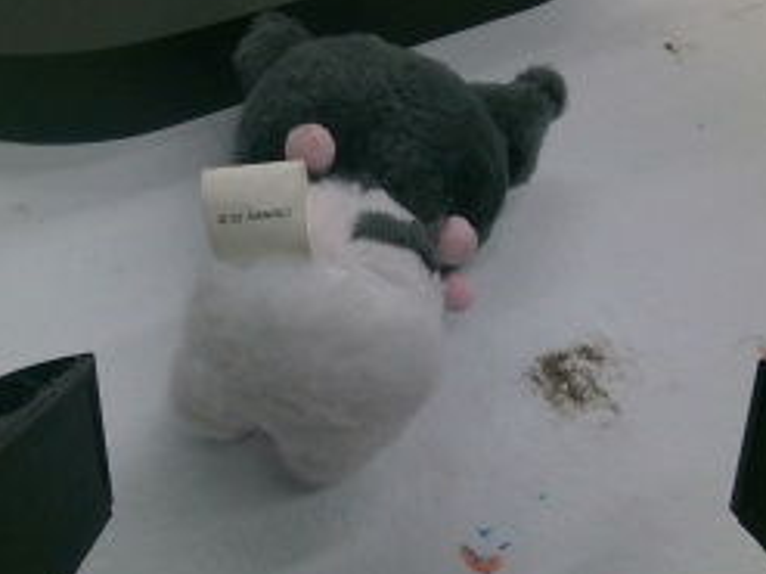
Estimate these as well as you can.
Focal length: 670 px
the white label at x=255, y=193 how wide
=> Roughly 16 millimeters.
Find the depth of the white label at x=255, y=193.
=> It's 109 millimeters away.
